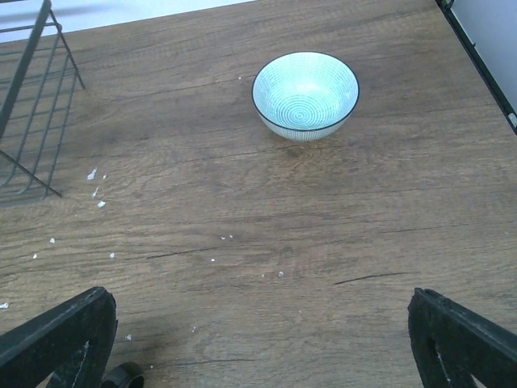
Give your best guess for how wide the bowl is. Give it in millimetres.
Answer:
111
Range to the bowl, in millimetres?
Answer:
378
What's the depth of the rack in this frame, in millimetres?
Answer:
430
